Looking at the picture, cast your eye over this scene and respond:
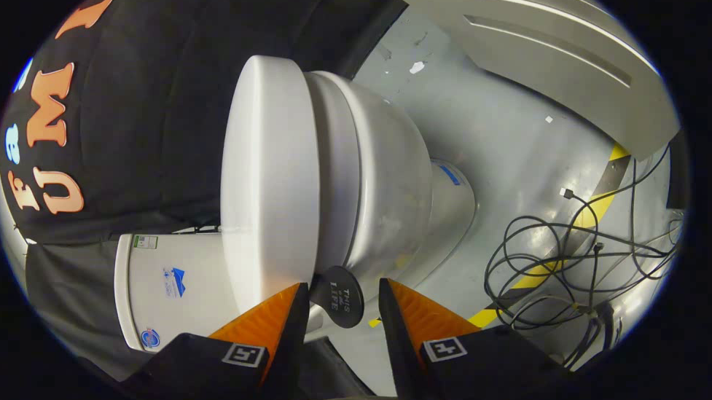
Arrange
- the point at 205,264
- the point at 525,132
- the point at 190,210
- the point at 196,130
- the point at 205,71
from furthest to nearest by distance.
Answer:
the point at 190,210 → the point at 196,130 → the point at 205,71 → the point at 205,264 → the point at 525,132

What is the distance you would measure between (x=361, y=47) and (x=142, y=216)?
1.585 meters

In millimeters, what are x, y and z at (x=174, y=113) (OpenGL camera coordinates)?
(-744, 401, -680)

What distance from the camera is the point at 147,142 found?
0.677 m

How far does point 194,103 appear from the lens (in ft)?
2.343

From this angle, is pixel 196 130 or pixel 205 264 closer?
pixel 205 264

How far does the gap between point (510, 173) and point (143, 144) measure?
1262mm

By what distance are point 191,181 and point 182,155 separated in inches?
7.93

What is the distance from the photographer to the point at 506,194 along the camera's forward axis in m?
0.359

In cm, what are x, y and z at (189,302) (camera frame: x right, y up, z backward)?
(-34.4, -25.9, -35.4)

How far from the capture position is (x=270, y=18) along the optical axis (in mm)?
584

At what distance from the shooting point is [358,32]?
2.752ft

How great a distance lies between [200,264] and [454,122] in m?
0.691

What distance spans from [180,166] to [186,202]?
0.309 m

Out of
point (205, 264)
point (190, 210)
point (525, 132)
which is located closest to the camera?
point (525, 132)

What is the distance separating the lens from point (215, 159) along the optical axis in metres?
1.019

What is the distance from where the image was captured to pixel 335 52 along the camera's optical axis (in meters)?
0.902

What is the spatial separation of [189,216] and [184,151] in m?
0.493

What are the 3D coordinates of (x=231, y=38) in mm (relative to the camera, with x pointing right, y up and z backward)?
(-461, 693, -575)

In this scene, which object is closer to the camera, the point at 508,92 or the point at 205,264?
the point at 508,92

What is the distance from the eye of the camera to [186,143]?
0.836 metres

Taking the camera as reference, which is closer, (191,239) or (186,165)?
(191,239)

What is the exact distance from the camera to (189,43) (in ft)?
1.566
